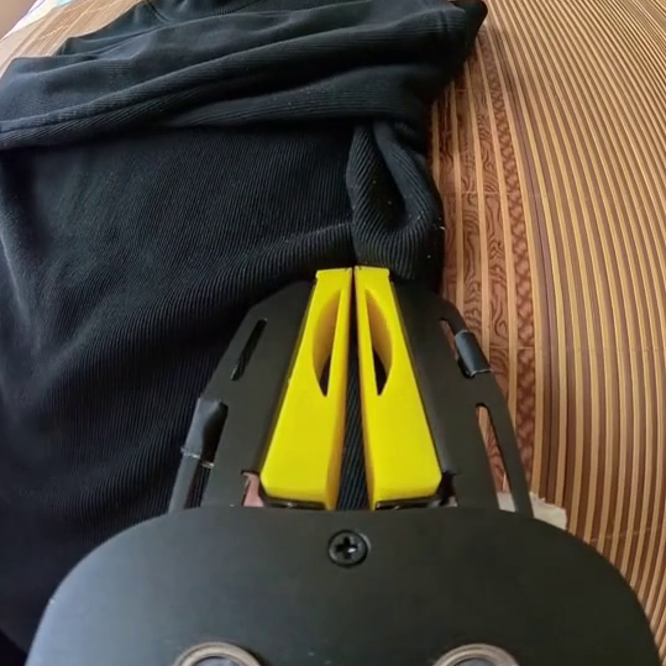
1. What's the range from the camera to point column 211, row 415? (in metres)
0.076 metres.
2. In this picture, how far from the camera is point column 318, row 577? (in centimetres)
4.6 centimetres.
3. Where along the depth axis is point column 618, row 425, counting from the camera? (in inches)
4.8 inches.
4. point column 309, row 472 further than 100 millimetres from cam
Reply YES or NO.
NO.
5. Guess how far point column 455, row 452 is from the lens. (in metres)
0.068 metres.
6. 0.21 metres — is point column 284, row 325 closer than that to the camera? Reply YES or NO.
YES.
